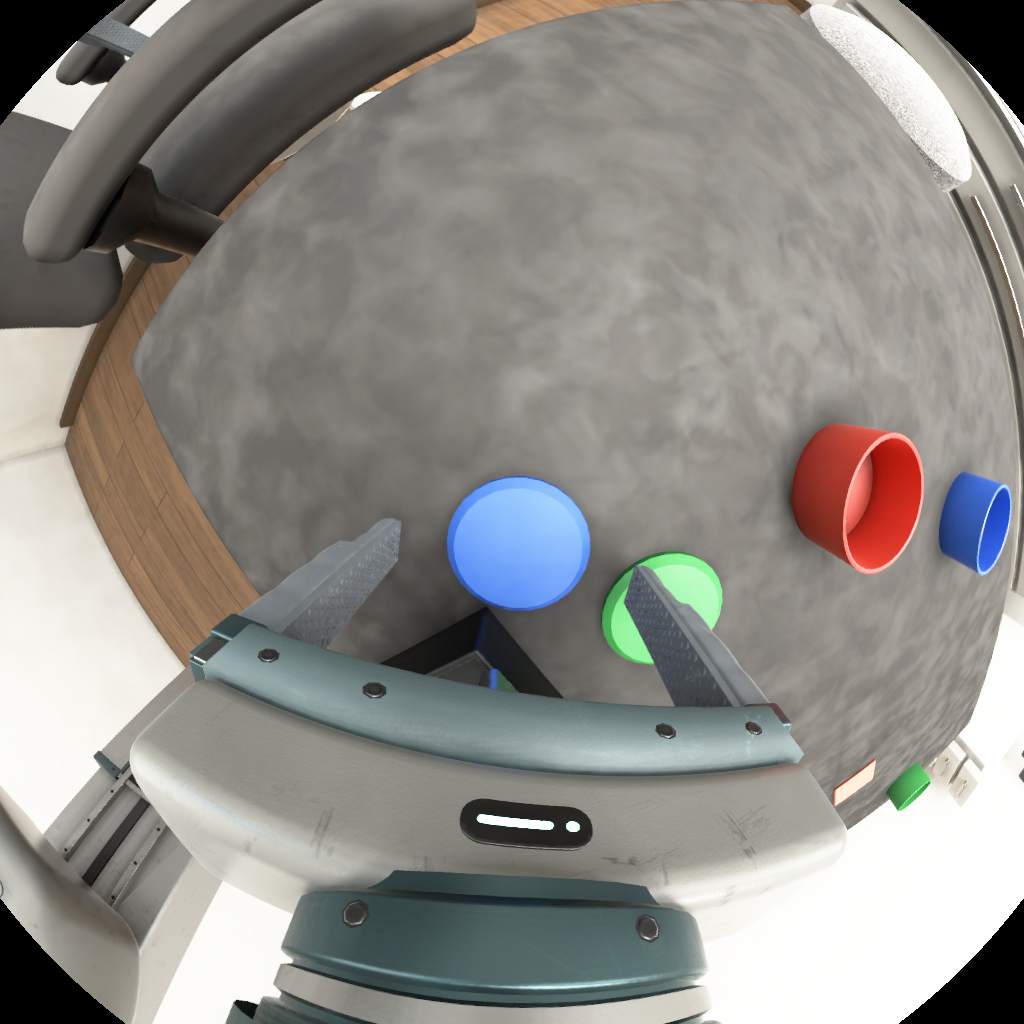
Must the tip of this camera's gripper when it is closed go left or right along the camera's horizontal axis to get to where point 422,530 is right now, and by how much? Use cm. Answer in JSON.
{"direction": "left", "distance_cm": 5.7}

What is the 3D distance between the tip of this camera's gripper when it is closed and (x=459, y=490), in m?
0.056

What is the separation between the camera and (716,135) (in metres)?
0.146

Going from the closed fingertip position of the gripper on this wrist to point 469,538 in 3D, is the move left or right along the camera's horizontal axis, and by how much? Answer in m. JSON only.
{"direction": "left", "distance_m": 0.027}

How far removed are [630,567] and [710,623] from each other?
74mm

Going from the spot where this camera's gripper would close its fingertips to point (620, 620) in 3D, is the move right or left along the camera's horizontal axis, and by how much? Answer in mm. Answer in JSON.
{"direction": "right", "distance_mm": 67}

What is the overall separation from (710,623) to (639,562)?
0.072 metres

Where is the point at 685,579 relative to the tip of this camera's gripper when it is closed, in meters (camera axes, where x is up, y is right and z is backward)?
(-0.014, 0.107, -0.018)

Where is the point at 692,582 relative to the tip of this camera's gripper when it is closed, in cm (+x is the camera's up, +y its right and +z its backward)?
(-1.7, 11.2, -1.8)

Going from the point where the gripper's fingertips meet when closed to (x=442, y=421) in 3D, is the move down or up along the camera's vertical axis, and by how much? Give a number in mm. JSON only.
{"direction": "up", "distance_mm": 80}

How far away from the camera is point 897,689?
10.45 inches

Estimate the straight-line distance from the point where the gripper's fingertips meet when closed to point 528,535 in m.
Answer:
0.022

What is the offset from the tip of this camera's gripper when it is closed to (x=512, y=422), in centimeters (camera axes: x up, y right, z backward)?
(7.8, -0.2, -0.7)

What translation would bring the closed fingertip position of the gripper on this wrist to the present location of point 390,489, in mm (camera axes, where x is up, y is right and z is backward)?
(42, -76, -22)

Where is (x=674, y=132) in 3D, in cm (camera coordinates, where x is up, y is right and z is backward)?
(25.0, 10.7, -15.0)

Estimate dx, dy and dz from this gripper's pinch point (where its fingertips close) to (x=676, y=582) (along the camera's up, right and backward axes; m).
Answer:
(-0.016, 0.101, -0.018)

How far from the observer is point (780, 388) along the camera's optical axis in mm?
196

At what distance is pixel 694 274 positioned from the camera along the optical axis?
0.595ft

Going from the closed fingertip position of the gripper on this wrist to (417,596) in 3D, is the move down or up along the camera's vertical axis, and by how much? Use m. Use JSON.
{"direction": "down", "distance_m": 0.028}

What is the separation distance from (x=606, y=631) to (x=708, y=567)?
0.258 ft
